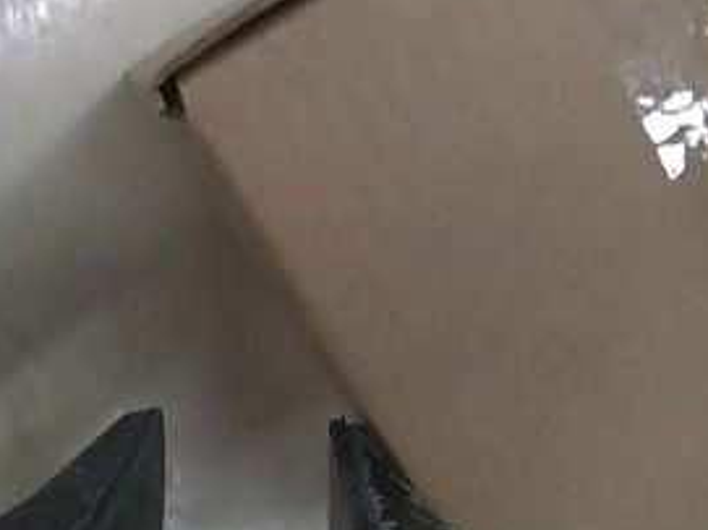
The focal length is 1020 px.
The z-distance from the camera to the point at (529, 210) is 11 centimetres.
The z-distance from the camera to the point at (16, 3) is 19 centimetres.
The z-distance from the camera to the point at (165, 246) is 20 centimetres.
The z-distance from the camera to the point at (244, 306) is 21 centimetres.
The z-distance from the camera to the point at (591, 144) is 11 centimetres.
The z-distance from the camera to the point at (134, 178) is 20 centimetres.
